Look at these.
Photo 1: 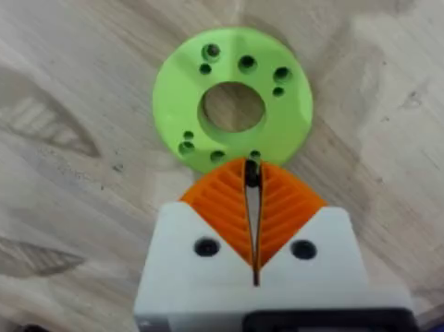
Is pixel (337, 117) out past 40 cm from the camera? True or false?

false

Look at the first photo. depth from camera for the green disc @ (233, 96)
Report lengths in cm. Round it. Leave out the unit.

20

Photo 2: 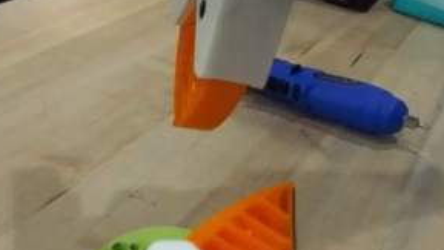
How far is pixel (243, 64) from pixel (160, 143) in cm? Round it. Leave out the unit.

26

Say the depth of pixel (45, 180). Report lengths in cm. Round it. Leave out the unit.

45

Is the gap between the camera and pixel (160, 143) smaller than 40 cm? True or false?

false

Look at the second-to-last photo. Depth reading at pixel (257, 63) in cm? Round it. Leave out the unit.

18

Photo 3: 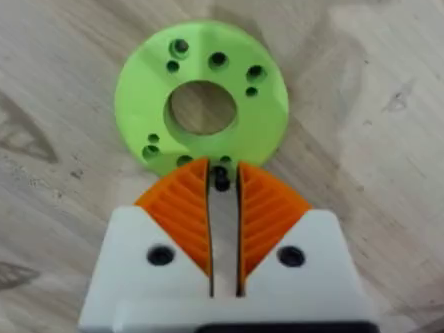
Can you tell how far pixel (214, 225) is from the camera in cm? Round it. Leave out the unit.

24

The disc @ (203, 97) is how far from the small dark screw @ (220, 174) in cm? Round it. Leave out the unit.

4

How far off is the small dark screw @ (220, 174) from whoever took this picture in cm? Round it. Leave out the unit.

20

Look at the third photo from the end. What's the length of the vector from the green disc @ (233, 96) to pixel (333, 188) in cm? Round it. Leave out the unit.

9

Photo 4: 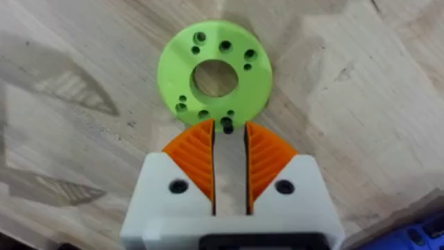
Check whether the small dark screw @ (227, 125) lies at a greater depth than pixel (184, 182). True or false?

true

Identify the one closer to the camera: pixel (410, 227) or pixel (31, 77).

pixel (31, 77)

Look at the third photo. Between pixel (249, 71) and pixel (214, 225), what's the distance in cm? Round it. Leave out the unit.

11

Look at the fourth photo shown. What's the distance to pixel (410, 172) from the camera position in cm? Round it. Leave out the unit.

26

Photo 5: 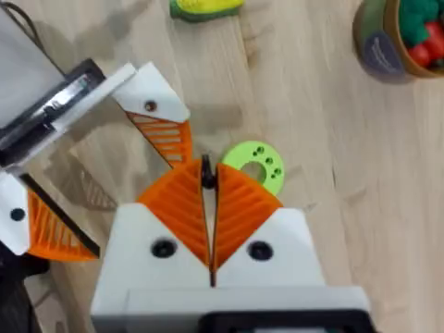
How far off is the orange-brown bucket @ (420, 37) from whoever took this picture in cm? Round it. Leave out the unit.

43

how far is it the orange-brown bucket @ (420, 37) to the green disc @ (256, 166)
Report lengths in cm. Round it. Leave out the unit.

25

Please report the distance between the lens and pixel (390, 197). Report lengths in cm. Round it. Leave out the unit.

52

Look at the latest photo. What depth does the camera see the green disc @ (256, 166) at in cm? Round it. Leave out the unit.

47

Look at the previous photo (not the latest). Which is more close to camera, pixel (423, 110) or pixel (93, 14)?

pixel (93, 14)

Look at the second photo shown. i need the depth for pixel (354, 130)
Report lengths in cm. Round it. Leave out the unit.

54

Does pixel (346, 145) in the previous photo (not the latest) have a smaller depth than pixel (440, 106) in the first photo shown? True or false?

false

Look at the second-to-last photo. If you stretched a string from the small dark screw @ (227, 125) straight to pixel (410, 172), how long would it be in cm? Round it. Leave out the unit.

20

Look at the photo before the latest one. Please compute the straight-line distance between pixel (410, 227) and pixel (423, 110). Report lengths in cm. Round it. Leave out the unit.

14

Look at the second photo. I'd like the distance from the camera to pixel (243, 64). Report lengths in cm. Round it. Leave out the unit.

25

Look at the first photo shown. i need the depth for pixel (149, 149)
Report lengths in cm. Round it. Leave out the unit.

22

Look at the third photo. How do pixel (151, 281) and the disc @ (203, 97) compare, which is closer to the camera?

pixel (151, 281)

